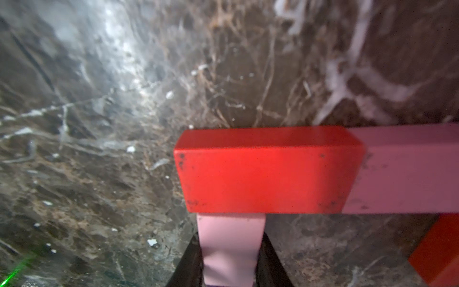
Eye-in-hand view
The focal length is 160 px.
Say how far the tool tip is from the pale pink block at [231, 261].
1.5 centimetres
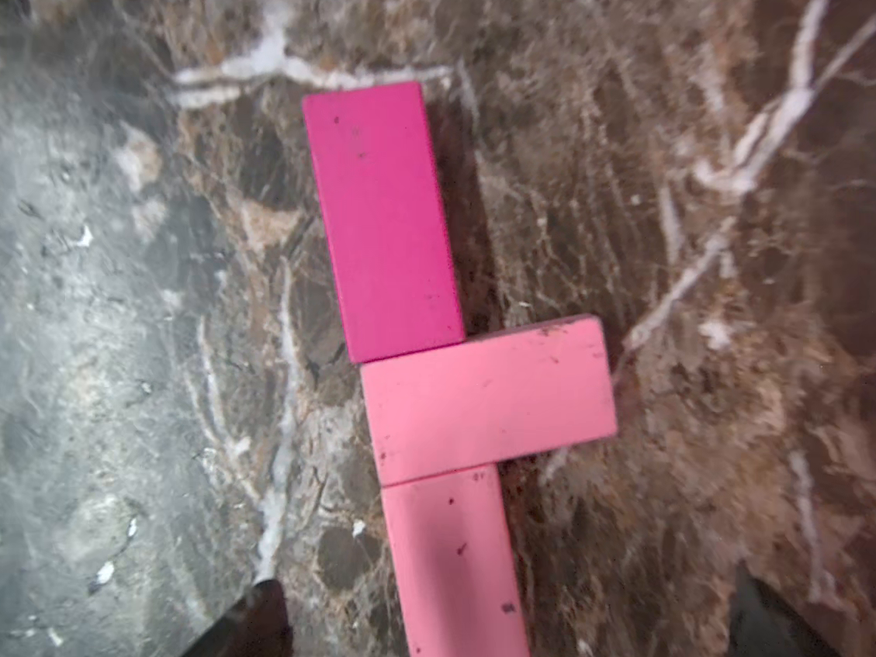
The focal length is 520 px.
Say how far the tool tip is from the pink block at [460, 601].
4.3 centimetres
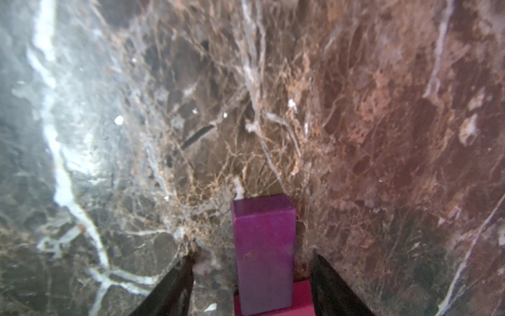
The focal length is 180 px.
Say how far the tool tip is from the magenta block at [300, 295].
3.8 centimetres
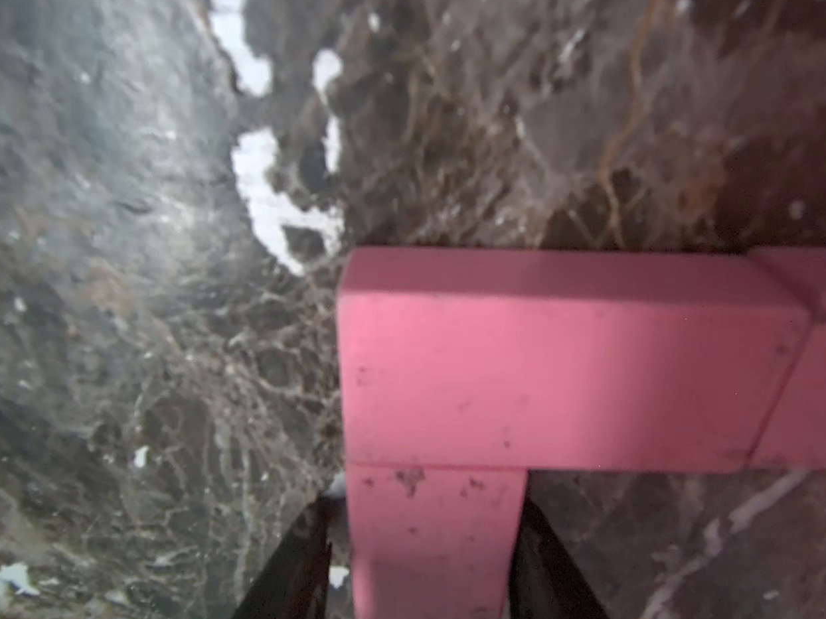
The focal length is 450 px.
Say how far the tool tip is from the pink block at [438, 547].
1.9 centimetres
